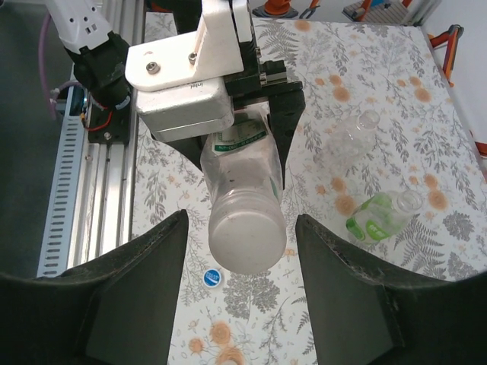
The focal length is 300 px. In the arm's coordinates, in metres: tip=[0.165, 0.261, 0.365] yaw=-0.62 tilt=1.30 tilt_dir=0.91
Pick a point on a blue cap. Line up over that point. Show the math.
Blue cap: pixel (214, 279)
Where the gripper would land: (241, 219)
Offset right in the image ~ 0.004 m
Offset up in the image ~ 0.010 m (measured in the arm's xy plane; from this camera angle, the point appears below the landing spot)
Image right, in the arm's axes = (cos(yaw), sin(yaw)) = (cos(-0.62), sin(-0.62)) = (0.814, -0.581)
Image up, in the arm's axes = (-sin(yaw), cos(yaw)) = (0.581, 0.814)
Move = offset right * image right + offset up * image up = 0.004 * (0.814, -0.581) + 0.010 * (0.581, 0.814) = (0.009, 0.006) m
New position = tip + move = (0.165, 0.261) + (0.009, 0.006) = (0.174, 0.267) m
Length of the move = sqrt(0.009**2 + 0.006**2) = 0.011 m
Lined up before the move (within 0.02 m)? 0.011 < 0.02, so yes
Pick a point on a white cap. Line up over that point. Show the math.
White cap: pixel (245, 242)
Where the gripper would land: (241, 219)
Offset right in the image ~ 0.002 m
Offset up in the image ~ -0.011 m
Image right, in the arm's axes = (cos(yaw), sin(yaw)) = (cos(-0.62), sin(-0.62)) = (0.814, -0.581)
Image up, in the arm's axes = (-sin(yaw), cos(yaw)) = (0.581, 0.814)
Move = offset right * image right + offset up * image up = 0.002 * (0.814, -0.581) + (-0.011) * (0.581, 0.814) = (-0.005, -0.010) m
New position = tip + move = (0.165, 0.261) + (-0.005, -0.010) = (0.160, 0.251) m
Length of the move = sqrt((-0.005)**2 + (-0.010)**2) = 0.011 m
Lined up before the move (within 0.02 m)? 0.011 < 0.02, so yes
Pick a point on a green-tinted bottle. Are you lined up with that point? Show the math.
Green-tinted bottle: pixel (378, 217)
Where the gripper would land: (241, 219)
Offset right in the image ~ 0.234 m
Offset up in the image ~ 0.089 m
Image right, in the arm's axes = (cos(yaw), sin(yaw)) = (cos(-0.62), sin(-0.62)) = (0.814, -0.581)
Image up, in the arm's axes = (-sin(yaw), cos(yaw)) = (0.581, 0.814)
Move = offset right * image right + offset up * image up = 0.234 * (0.814, -0.581) + 0.089 * (0.581, 0.814) = (0.242, -0.064) m
New position = tip + move = (0.165, 0.261) + (0.242, -0.064) = (0.407, 0.197) m
Length of the move = sqrt(0.242**2 + (-0.064)**2) = 0.250 m
Lined up (within 0.02 m)? 0.250 >= 0.02, so no
